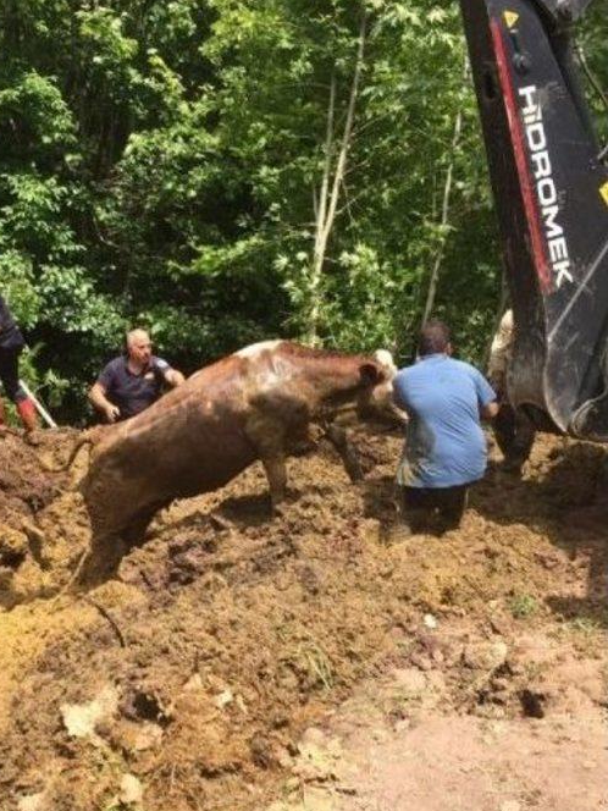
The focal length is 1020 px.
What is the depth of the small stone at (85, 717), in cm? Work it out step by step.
Edges: (59, 710), (117, 710)
Physical span: about 29.2 cm
Span in pixels = 117 - 59 = 58 px
Depth = focal length * physical span / span in pixels = 1020 * 29.2 / 58 = 513.5 cm
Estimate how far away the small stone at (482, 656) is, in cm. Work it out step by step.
Edges: (462, 656), (507, 656)
Physical span: about 24.6 cm
Span in pixels = 507 - 462 = 45 px
Depth = focal length * physical span / span in pixels = 1020 * 24.6 / 45 = 557.6 cm
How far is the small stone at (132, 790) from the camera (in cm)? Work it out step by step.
Edges: (130, 773), (130, 807)
Physical span: about 15.1 cm
Span in pixels = 807 - 773 = 34 px
Depth = focal length * physical span / span in pixels = 1020 * 15.1 / 34 = 453.0 cm
